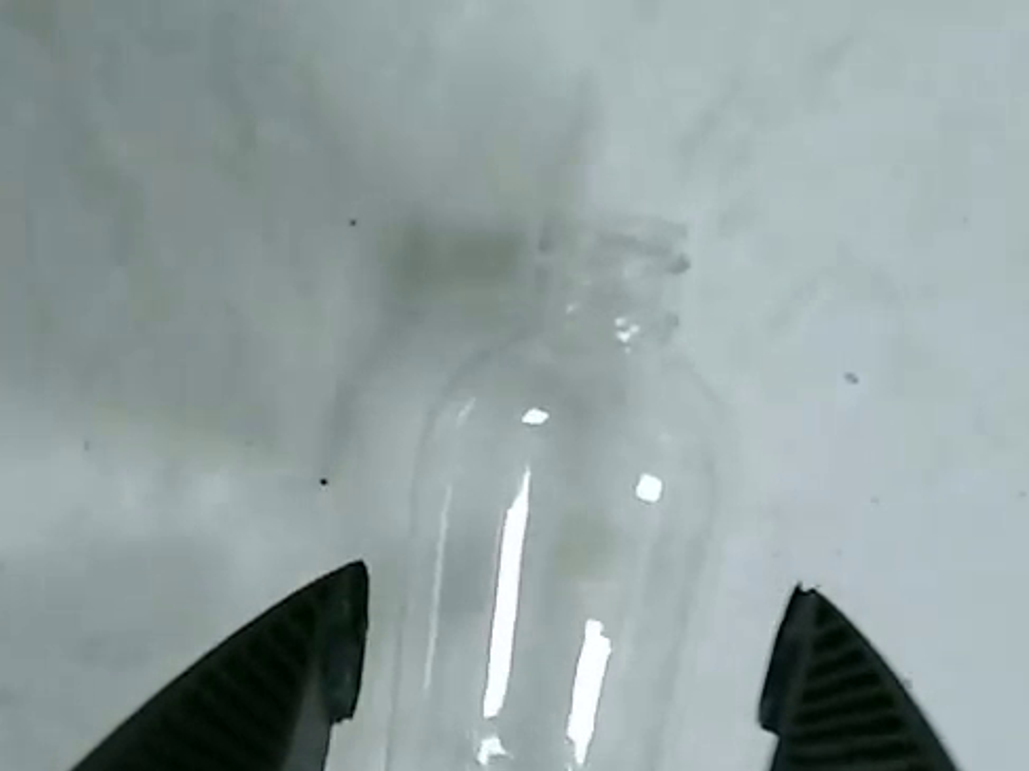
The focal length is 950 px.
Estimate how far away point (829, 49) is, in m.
0.14
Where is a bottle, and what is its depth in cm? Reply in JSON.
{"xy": [565, 497], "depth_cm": 15.0}
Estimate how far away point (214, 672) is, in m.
0.11
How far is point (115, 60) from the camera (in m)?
0.12
